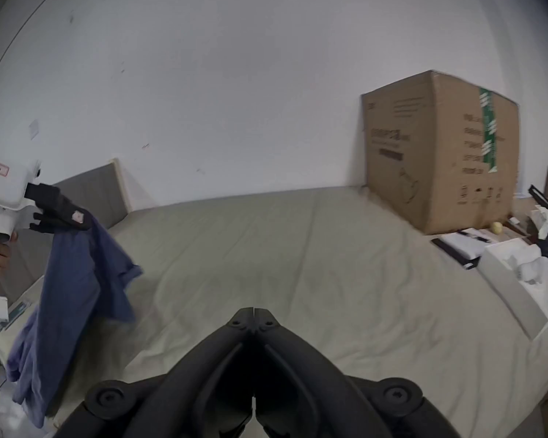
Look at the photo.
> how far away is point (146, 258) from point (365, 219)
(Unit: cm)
About 75.6 cm
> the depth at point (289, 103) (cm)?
About 96.1 cm
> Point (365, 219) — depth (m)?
About 0.695 m
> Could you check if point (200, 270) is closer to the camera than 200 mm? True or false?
False
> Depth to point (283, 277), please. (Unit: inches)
About 18.3 in
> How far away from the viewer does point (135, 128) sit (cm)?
About 100.2 cm
